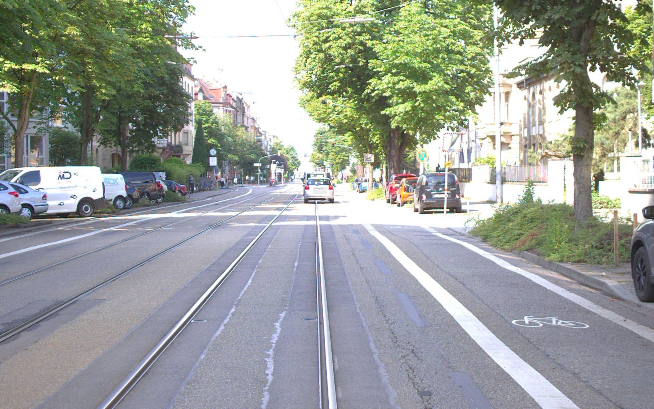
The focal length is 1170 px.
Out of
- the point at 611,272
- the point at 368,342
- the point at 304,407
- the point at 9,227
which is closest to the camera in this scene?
the point at 304,407

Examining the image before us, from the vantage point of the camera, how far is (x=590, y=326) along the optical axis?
12995mm

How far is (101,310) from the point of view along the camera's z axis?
13939 mm

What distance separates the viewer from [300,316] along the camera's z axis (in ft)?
43.7

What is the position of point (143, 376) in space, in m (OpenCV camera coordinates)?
(-1.44, 1.40, 9.31)

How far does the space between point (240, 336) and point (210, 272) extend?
7.55 meters

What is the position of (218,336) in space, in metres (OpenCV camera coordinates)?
(-1.06, 1.34, 11.60)

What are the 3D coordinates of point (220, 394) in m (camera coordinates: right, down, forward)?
(-0.75, 1.40, 8.44)

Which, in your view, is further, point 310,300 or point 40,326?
point 310,300

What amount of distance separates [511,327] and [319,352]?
2.98 meters

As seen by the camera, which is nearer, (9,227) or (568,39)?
(568,39)

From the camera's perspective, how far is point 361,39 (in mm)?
66471

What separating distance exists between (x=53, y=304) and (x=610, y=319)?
686 centimetres

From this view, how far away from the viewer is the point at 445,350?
35.4ft

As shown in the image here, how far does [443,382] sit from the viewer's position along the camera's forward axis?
8965mm

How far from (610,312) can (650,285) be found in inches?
24.0

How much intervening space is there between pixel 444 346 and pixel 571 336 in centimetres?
175

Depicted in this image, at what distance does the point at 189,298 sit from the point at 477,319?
13.3 ft

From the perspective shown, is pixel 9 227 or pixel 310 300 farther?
pixel 9 227

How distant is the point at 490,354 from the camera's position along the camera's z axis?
10.6 meters

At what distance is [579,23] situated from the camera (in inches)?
870

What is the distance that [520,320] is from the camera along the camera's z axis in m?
13.4

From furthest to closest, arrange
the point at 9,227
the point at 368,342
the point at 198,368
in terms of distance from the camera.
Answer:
the point at 9,227 → the point at 368,342 → the point at 198,368
